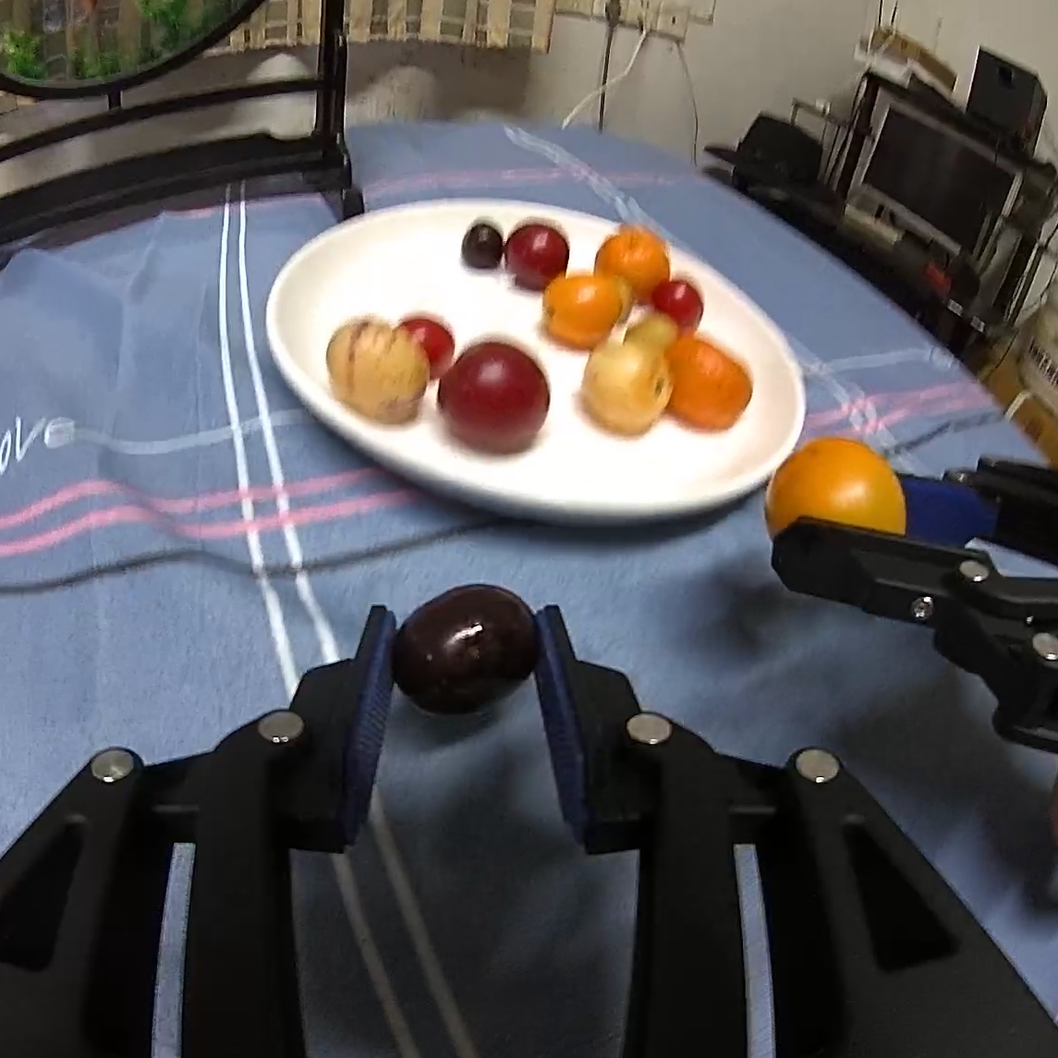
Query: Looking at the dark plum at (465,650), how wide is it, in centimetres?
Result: 3.1
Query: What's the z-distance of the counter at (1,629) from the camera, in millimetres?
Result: 145
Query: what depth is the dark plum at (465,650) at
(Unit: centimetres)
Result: 10.2
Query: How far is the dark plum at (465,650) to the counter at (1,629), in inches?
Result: 6.7
